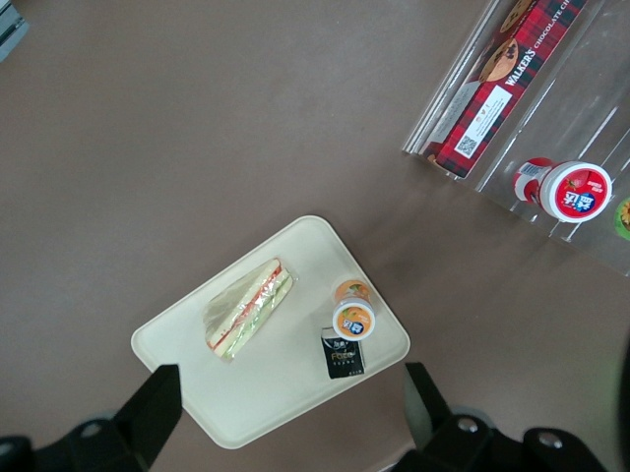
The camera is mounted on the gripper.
> Kindly provide the distance between the point at 498,242 and the point at 31,51.
1. 28 in
2. 14 in
1
> Give the depth of the point at 396,259 relative to the camera.
1. 15 in
2. 10 in
3. 22 in
3
> Let me know the depth of the point at 498,242.
1. 37 in
2. 12 in
3. 65 in
4. 21 in
4
> is the point at 99,39 closer than 30 in to the camera
1. No
2. Yes
2
